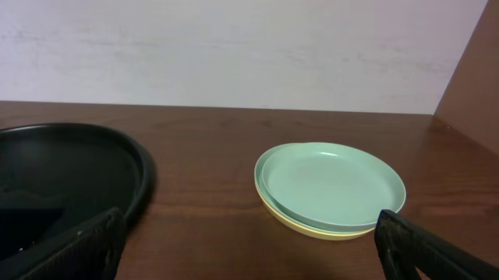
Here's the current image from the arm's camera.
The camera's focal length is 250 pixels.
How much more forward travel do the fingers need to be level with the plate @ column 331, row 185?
about 9.7 inches
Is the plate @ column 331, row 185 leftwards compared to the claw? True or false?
false
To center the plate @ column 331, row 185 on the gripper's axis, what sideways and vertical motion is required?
right by 4.9 inches, then down by 5.9 inches
